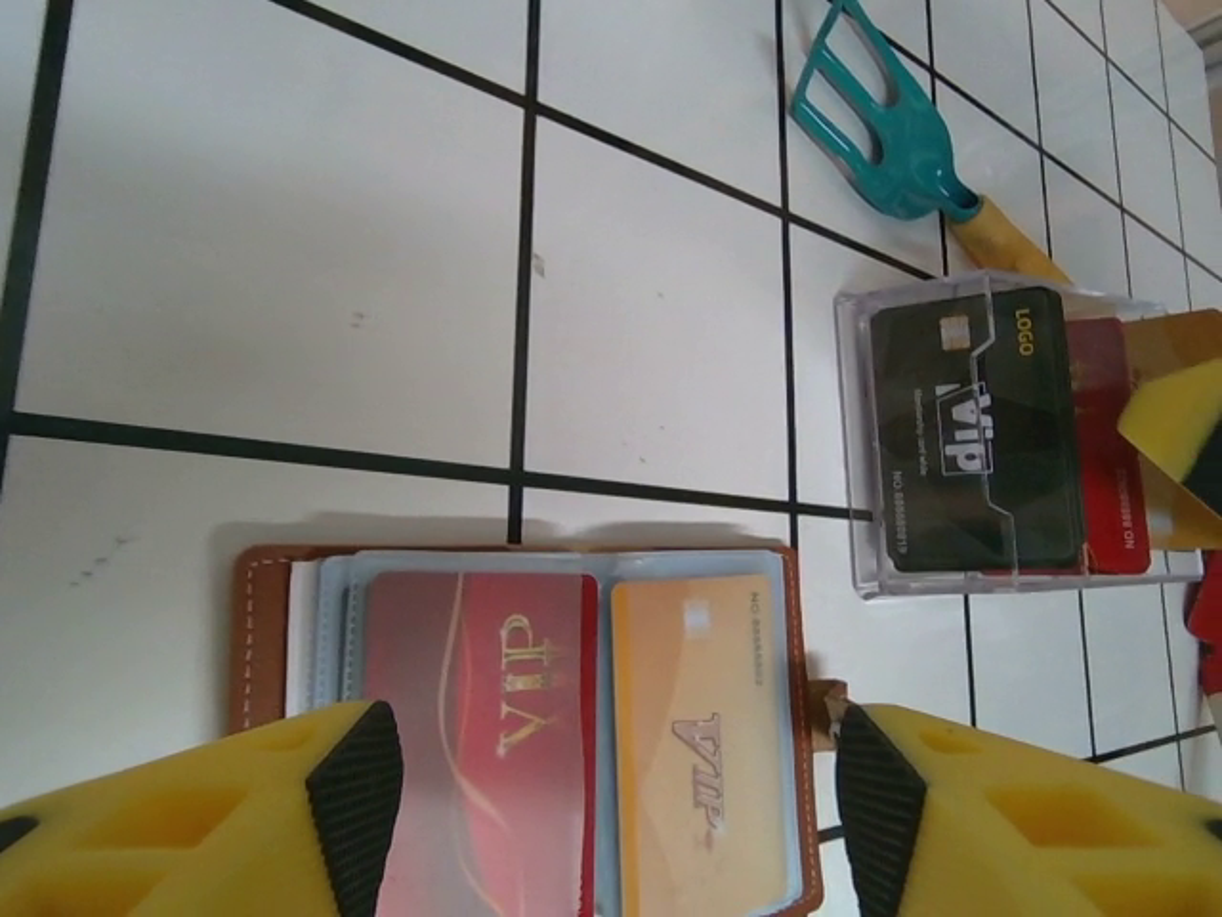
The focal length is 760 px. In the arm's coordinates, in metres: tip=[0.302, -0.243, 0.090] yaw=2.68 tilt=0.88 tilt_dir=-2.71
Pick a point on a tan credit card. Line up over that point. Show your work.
Tan credit card: pixel (707, 801)
Spot straight below the gripper: (404, 689)
Offset right in the image: about 0.080 m
Offset up in the image: about -0.031 m
Image right, in the arm's axes = (cos(yaw), sin(yaw)) = (cos(2.68), sin(2.68)) = (-0.895, 0.445)
Image up, in the arm's axes = (-sin(yaw), cos(yaw)) = (-0.445, -0.895)
Move = offset right * image right + offset up * image up = 0.080 * (-0.895, 0.445) + (-0.031) * (-0.445, -0.895) = (-0.058, 0.063) m
New position = tip + move = (0.302, -0.243) + (-0.058, 0.063) = (0.244, -0.180) m
Length of the move = sqrt((-0.058)^2 + 0.063^2) = 0.086 m
Lined up before moving (within 0.02 m)? 0.086 >= 0.02, so no
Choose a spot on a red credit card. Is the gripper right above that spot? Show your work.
Red credit card: pixel (1117, 535)
Spot straight below the gripper: (404, 689)
Offset right in the image: about 0.227 m
Offset up in the image: about 0.039 m
Image right, in the arm's axes = (cos(yaw), sin(yaw)) = (cos(2.68), sin(2.68)) = (-0.895, 0.445)
Image up, in the arm's axes = (-sin(yaw), cos(yaw)) = (-0.445, -0.895)
Move = offset right * image right + offset up * image up = 0.227 * (-0.895, 0.445) + 0.039 * (-0.445, -0.895) = (-0.221, 0.066) m
New position = tip + move = (0.302, -0.243) + (-0.221, 0.066) = (0.081, -0.177) m
Length of the move = sqrt((-0.221)^2 + 0.066^2) = 0.231 m
Lined up (within 0.02 m)? 0.231 >= 0.02, so no
